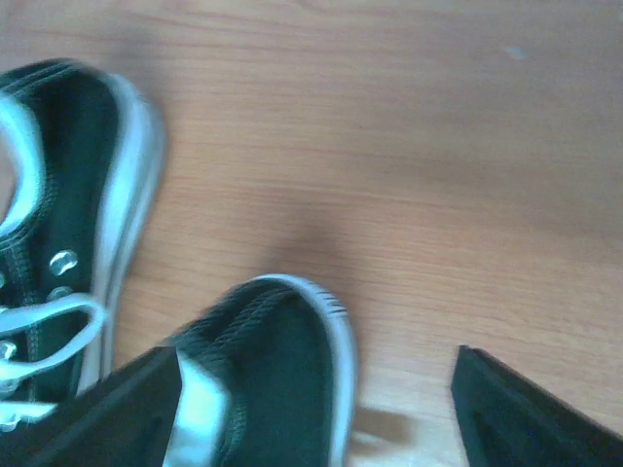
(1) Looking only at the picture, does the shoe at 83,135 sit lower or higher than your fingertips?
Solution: higher
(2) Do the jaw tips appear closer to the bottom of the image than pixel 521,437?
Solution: no
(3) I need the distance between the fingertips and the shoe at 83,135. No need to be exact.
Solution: 148 millimeters
